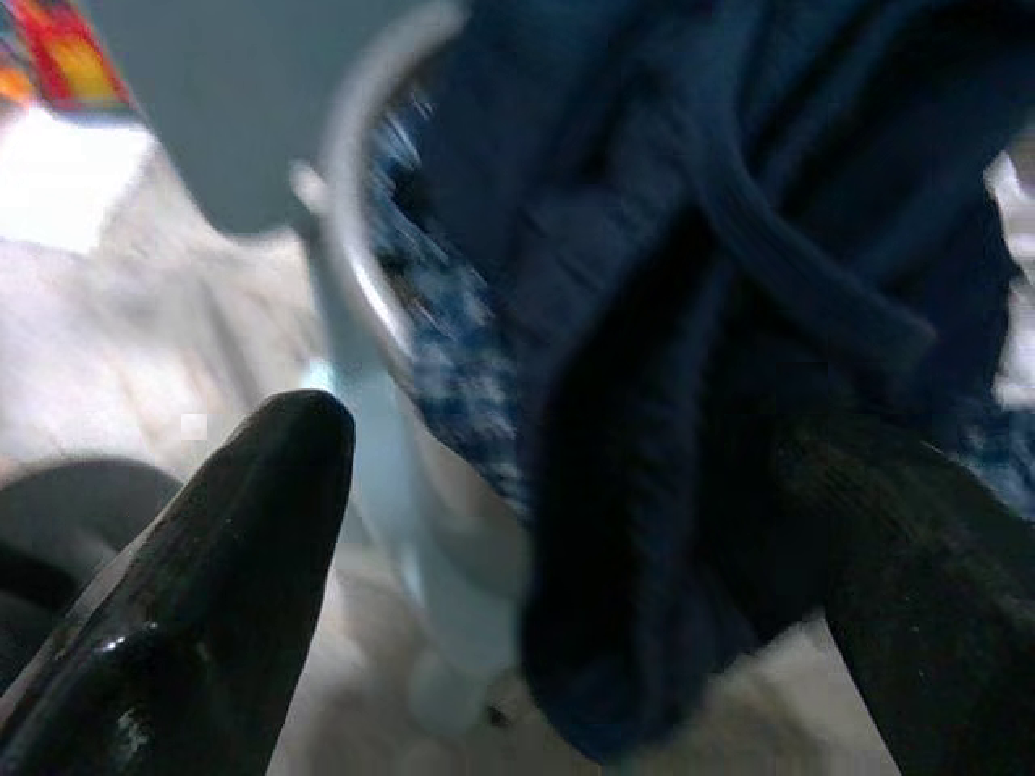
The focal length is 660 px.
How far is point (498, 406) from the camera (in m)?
0.197
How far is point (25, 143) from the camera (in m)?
0.932
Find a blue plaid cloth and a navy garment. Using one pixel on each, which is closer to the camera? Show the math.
Blue plaid cloth: at (464, 379), depth ≈ 20.0 cm
Navy garment: at (717, 206), depth ≈ 10.6 cm
Comparison: 10.6 < 20.0
Answer: navy garment
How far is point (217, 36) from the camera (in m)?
0.310
